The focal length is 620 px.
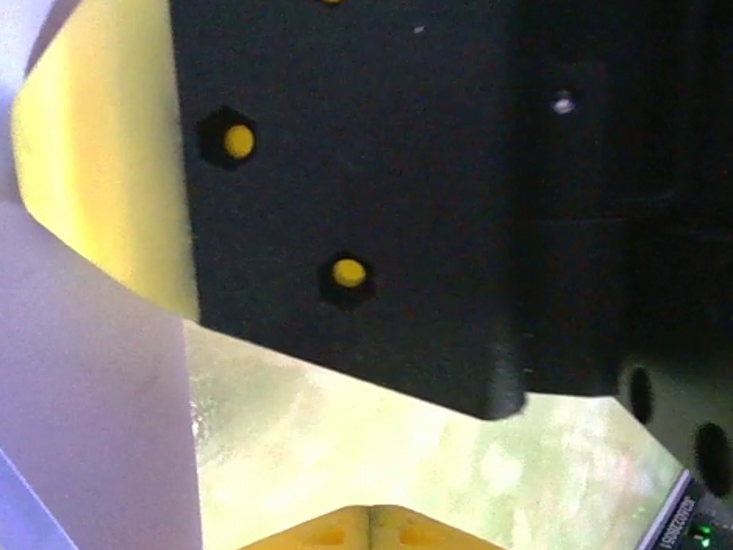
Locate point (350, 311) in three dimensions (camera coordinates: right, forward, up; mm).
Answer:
(-2, 61, -4)

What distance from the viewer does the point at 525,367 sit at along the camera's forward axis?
0.216ft

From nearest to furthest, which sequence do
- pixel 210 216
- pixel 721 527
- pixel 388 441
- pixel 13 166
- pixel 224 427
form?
pixel 210 216 → pixel 13 166 → pixel 224 427 → pixel 388 441 → pixel 721 527

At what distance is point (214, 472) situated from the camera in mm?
112

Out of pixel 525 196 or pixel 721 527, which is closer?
pixel 525 196

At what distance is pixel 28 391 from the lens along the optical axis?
85mm

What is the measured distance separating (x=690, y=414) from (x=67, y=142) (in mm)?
72

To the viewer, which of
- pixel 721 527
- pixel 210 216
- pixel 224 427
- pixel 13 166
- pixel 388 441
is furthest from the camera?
pixel 721 527

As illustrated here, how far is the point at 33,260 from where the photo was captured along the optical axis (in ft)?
0.284

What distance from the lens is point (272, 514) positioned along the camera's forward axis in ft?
0.403

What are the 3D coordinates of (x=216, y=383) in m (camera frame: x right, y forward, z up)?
(-0.027, 0.111, -0.020)

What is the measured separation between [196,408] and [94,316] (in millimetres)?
26

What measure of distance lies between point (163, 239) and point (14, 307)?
37 mm

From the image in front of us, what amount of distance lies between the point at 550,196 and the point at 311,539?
0.051 m

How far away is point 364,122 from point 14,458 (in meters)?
0.068

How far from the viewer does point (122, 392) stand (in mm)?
95

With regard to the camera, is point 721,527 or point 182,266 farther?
point 721,527

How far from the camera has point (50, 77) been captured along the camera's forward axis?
0.229 ft

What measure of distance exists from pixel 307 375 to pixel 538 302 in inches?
2.78

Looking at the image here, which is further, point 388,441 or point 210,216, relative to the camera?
point 388,441

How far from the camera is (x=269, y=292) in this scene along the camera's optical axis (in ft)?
0.203

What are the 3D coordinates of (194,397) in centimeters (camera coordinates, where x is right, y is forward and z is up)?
(-3.0, 10.8, -2.2)

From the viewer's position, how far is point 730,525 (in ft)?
1.086
